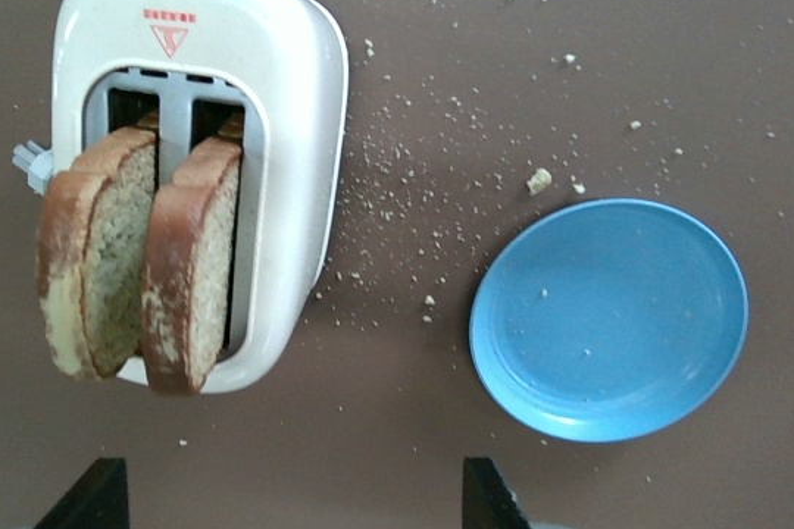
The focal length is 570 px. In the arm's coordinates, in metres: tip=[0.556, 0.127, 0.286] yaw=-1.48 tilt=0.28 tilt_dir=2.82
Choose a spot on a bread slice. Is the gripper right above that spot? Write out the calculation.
Bread slice: at (97, 203)
Where the gripper would land: (360, 209)
Offset right in the image ≈ -0.090 m
Offset up in the image ≈ 0.060 m
Image right, in the arm's axes = (cos(yaw), sin(yaw)) = (cos(-1.48), sin(-1.48)) = (0.091, -0.996)
Image up, in the arm's axes = (-sin(yaw), cos(yaw)) = (0.996, 0.091)
Move = offset right · image right + offset up · image up = -0.090 · (0.091, -0.996) + 0.060 · (0.996, 0.091) = (0.052, 0.095) m
Goal = tip + move = (0.556, 0.127) + (0.052, 0.095) = (0.608, 0.222) m
Length of the move = √(0.052² + 0.095²) = 0.108 m
Lined up (within 0.02 m)? 0.108 ≥ 0.02, so no
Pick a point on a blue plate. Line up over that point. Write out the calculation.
Blue plate: at (610, 313)
Where the gripper would land: (360, 209)
Offset right in the image ≈ 0.193 m
Offset up in the image ≈ -0.080 m
Image right, in the arm's axes = (cos(yaw), sin(yaw)) = (cos(-1.48), sin(-1.48)) = (0.091, -0.996)
Image up, in the arm's axes = (-sin(yaw), cos(yaw)) = (0.996, 0.091)
Move = offset right · image right + offset up · image up = 0.193 · (0.091, -0.996) + (-0.080) · (0.996, 0.091) = (-0.062, -0.200) m
Goal = tip + move = (0.556, 0.127) + (-0.062, -0.200) = (0.494, -0.073) m
Length of the move = √((-0.062)² + (-0.200)²) = 0.209 m
Lined up before the move (within 0.02 m)? 0.209 ≥ 0.02, so no
